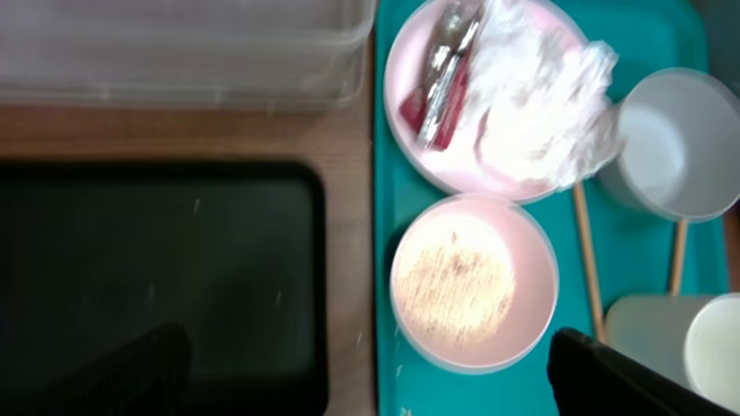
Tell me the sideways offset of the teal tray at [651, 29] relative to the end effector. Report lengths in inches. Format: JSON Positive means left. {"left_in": -10.4}
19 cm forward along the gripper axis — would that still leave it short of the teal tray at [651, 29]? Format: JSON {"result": true}
